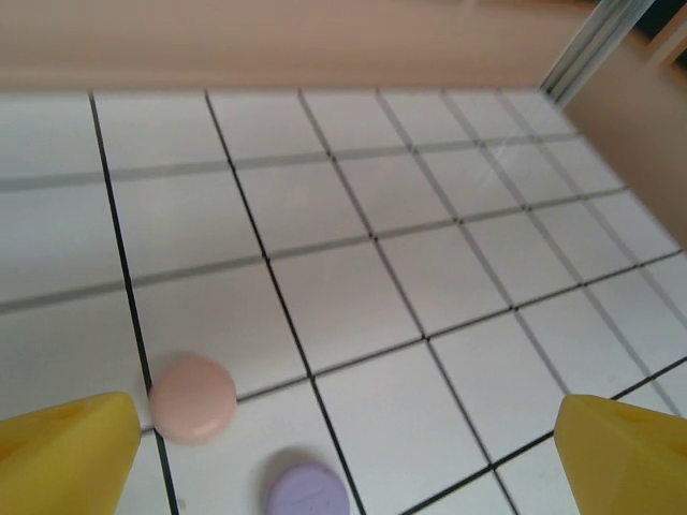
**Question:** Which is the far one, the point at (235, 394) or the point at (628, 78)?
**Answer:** The point at (628, 78)

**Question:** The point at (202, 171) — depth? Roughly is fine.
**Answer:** 365 mm

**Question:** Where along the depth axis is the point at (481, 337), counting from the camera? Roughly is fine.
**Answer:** 353 mm

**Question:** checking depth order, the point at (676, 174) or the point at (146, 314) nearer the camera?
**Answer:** The point at (146, 314)

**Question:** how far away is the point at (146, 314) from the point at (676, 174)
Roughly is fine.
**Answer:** 657 mm

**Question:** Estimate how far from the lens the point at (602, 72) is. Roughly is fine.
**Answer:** 622 mm

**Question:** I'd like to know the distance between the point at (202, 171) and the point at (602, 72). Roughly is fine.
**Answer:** 603 mm

